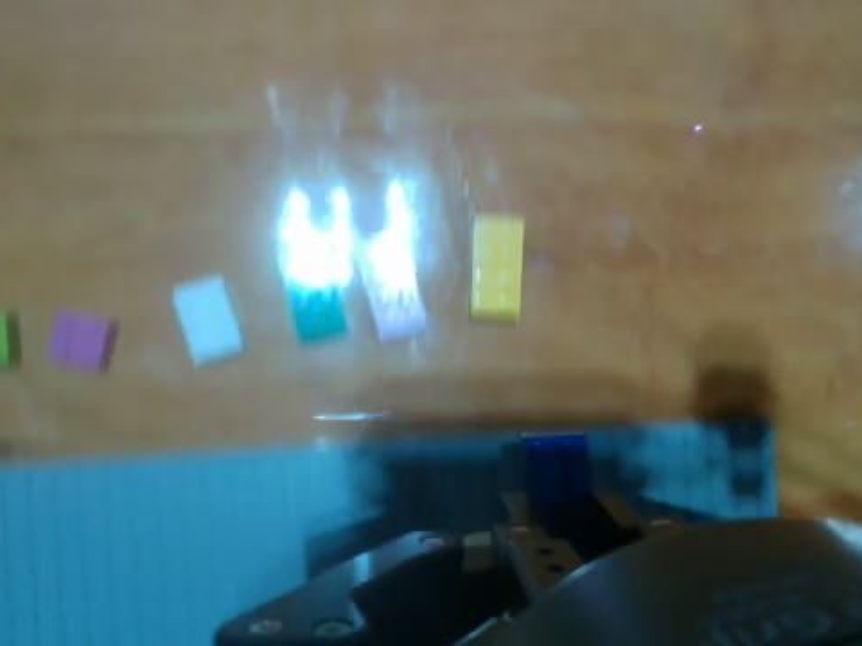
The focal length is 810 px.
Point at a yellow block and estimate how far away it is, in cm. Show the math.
Position in the image: (500, 270)
Edge pixels: (494, 321), (499, 213)
Size in pixels = √((499 - 494)² + (321 - 213)²) = 108 px
True size ≈ 3.5 cm
Distance from the camera = focal length × true size / size in pixels = 810 × 3.5 / 108 = 26.2 cm
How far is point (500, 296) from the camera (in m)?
0.263
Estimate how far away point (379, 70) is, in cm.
27.0
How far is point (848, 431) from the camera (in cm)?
27.7
